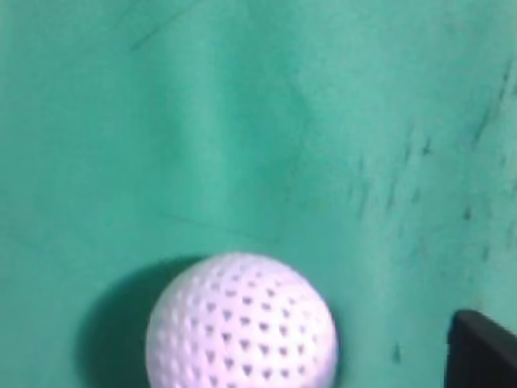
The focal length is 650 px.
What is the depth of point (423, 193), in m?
0.156
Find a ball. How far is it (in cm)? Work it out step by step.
Position in the image: (241, 343)
Opposite edges: (146, 354), (338, 354)
Size in the image = 338 - 146 = 192 px
True size ≈ 4.2 cm
Depth = focal length × true size / size in the image = 650 × 4.2 / 192 = 14.2 cm
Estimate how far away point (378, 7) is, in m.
0.151
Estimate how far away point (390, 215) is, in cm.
15.7
